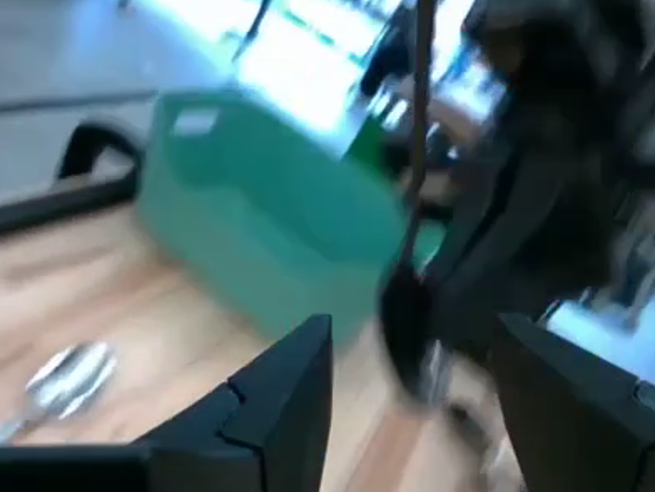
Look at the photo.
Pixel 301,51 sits 433 cm from the camera.
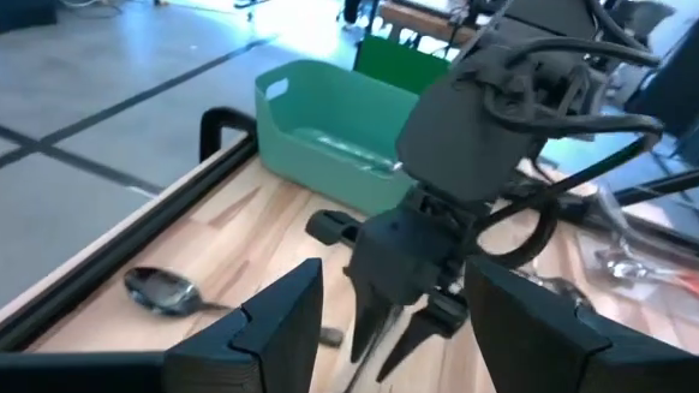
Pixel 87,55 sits 260 cm from the camera.
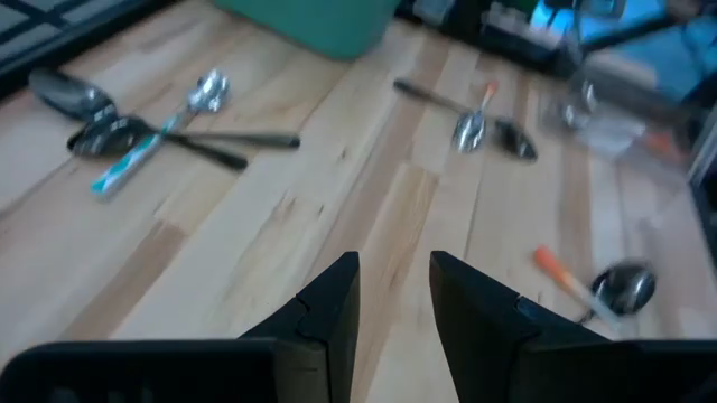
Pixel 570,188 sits 42 cm from the camera.
